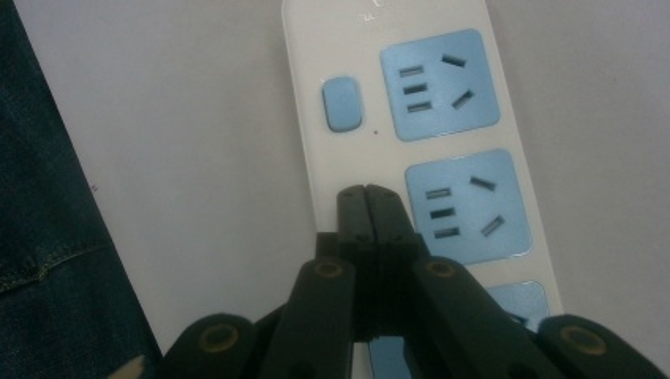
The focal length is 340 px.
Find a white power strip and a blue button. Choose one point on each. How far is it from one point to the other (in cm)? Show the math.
White power strip: at (410, 130), depth ≈ 11.2 cm
Blue button: at (340, 87), depth ≈ 11.5 cm
Gap across the image ≈ 2.7 cm
Depth gap = 11.5 - 11.2 = 0.3 cm
Straight-line distance = sqrt(gap across the image^2 + depth gap^2) = sqrt(2.7^2 + 0.3^2) = 2.7 cm
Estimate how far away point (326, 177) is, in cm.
11.4
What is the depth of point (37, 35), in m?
0.163
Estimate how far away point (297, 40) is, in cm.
11.9
